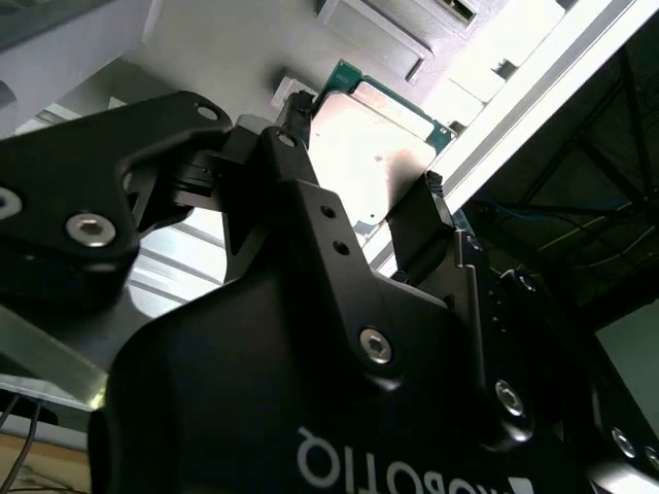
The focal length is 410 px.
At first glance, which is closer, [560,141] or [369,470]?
[369,470]

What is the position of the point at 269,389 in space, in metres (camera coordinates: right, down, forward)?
(-0.009, 0.022, 0.063)

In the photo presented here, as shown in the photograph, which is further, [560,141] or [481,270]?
[560,141]

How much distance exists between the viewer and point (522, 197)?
1226 mm

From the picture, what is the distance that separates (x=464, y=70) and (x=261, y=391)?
215 millimetres

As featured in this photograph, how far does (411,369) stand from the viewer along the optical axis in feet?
0.261

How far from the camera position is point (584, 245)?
1.360m

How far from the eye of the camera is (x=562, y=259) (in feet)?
4.612

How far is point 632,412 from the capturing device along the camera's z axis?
9.7cm

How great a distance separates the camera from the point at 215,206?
0.120 metres

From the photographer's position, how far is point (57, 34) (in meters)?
0.124

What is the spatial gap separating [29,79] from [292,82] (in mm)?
121

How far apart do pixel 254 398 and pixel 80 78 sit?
14.6cm

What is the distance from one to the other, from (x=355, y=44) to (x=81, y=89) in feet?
0.500

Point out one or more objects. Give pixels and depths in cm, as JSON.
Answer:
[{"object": "cpu", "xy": [397, 129], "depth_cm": 14.6}]

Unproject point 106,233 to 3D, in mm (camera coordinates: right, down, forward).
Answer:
(-35, -2, 64)

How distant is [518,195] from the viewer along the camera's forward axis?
122.1 centimetres

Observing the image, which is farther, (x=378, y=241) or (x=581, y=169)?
(x=581, y=169)
